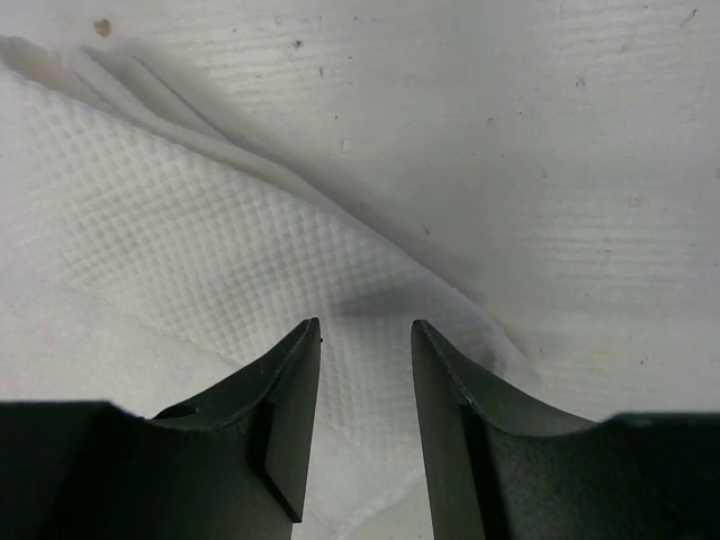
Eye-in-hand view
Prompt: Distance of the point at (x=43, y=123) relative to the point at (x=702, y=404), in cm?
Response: Approximately 26.0 cm.

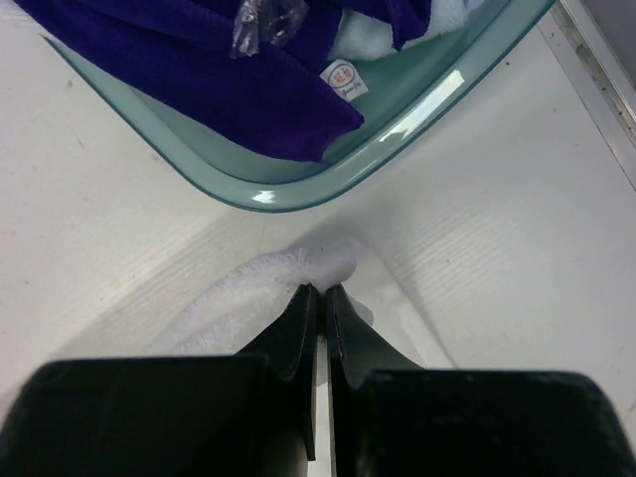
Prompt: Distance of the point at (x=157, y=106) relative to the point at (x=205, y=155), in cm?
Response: Approximately 3.9 cm.

